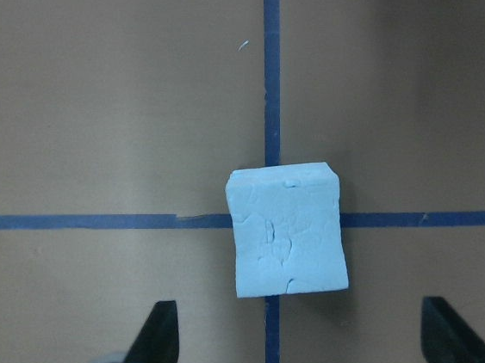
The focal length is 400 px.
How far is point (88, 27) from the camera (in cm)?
25.2
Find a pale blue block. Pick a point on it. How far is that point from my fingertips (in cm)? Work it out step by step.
Where the fingertips would meet: at (296, 307), depth ≈ 16.0 cm
Pale blue block: at (283, 206), depth ≈ 20.5 cm
Ahead = object depth − fingertip depth = 20.5 − 16.0 = 4.5 cm
Right of the fingertips ≈ -0.3 cm
Down from the fingertips ≈ -3.6 cm
Straight-line distance = √(ahead² + right² + down²) = √(4.5² + (-0.3)² + (-3.6)²) = 5.8 cm
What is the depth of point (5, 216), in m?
0.268
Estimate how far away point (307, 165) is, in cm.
25.3
